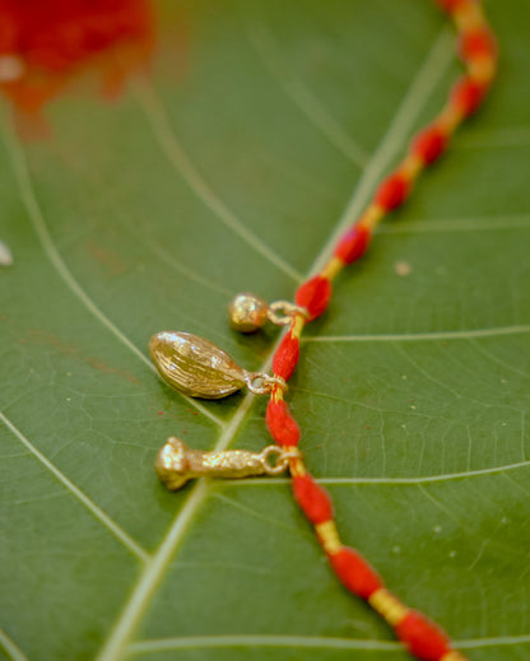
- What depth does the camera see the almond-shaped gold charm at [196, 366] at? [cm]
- 8.4 cm
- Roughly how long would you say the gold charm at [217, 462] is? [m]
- 0.012 m
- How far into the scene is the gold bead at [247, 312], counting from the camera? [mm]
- 88 mm
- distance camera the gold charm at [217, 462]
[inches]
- 3.1 in
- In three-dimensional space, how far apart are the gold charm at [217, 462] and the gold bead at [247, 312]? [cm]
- 1.5 cm
